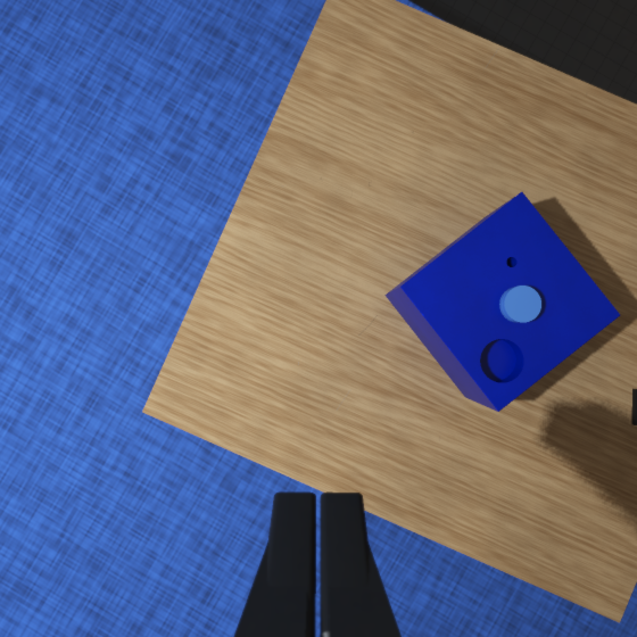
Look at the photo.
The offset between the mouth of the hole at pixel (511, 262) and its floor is 1 cm.
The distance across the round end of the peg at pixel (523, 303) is 2 cm.
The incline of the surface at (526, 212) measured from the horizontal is 0°.
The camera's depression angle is 88°.
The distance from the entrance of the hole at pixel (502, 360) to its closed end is 1 cm.
